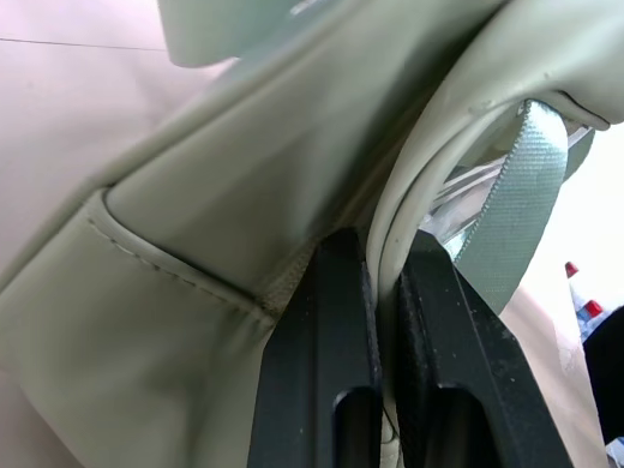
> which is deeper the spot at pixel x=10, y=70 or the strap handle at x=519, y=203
spot at pixel x=10, y=70
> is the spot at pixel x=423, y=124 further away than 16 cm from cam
No.
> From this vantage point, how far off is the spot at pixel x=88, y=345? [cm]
8.7
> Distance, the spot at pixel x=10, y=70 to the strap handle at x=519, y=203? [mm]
212
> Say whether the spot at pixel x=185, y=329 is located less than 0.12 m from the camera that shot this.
Yes.
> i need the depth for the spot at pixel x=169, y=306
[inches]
3.4
